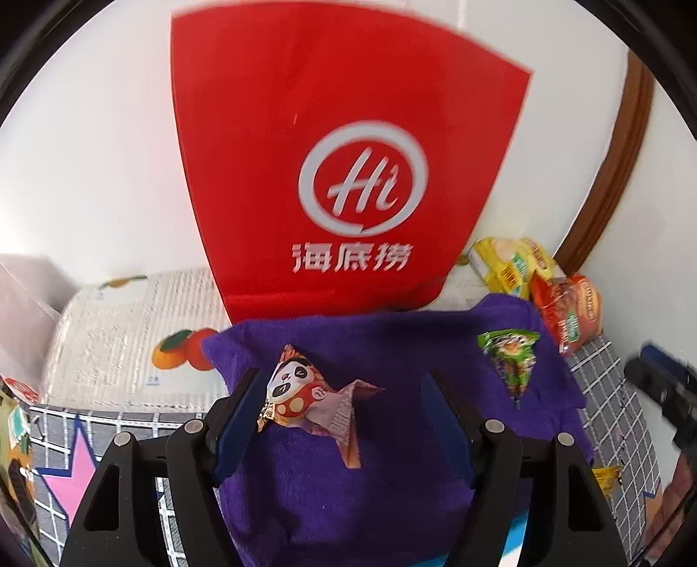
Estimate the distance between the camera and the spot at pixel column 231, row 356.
0.198 metres
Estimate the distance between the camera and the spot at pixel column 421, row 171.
0.155 metres
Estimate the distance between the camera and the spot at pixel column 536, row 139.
0.263 metres
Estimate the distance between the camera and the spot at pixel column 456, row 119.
0.127 metres
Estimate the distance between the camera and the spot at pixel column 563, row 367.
0.220 metres
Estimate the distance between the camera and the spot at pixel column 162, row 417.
0.180 metres
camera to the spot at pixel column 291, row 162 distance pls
0.138 metres
